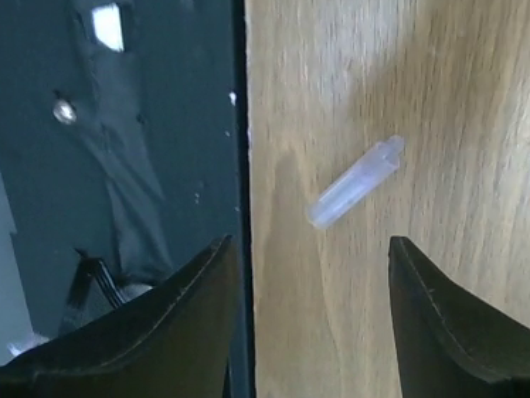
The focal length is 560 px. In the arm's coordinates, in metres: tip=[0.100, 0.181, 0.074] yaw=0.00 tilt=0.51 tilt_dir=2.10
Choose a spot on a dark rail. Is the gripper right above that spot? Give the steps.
Dark rail: pixel (162, 46)
Spot straight below the gripper: (357, 171)
Offset right in the image: about -0.078 m
Offset up in the image: about 0.038 m
Image right, in the arm's axes = (cos(yaw), sin(yaw)) = (cos(0.00), sin(0.00)) = (1.000, 0.000)
Image up, in the arm's axes = (-sin(yaw), cos(yaw)) = (0.000, 1.000)
Move = offset right * image right + offset up * image up = -0.078 * (1.000, 0.000) + 0.038 * (0.000, 1.000) = (-0.078, 0.038) m
New position = tip + move = (0.100, 0.181) + (-0.078, 0.038) = (0.022, 0.219) m
Distance to move = sqrt((-0.078)^2 + 0.038^2) = 0.087 m
Lined up (within 0.02 m)? 0.087 >= 0.02, so no
